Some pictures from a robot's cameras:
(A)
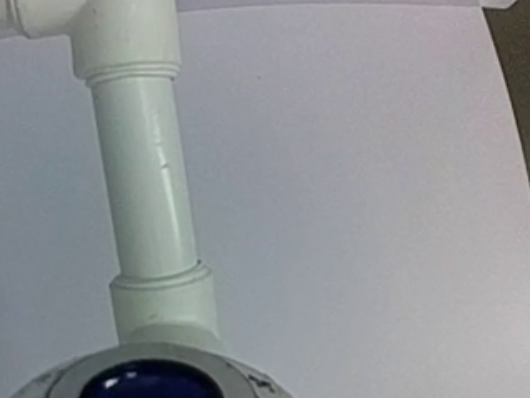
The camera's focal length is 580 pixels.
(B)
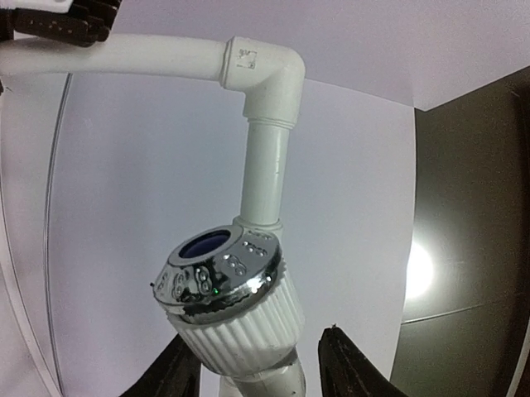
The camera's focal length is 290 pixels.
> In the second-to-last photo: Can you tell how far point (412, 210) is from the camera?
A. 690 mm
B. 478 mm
A
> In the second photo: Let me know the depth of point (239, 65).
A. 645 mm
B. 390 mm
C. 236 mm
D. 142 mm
D
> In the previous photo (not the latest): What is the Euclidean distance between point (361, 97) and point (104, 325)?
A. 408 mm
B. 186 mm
A
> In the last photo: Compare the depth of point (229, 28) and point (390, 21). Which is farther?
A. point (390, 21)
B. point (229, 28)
B
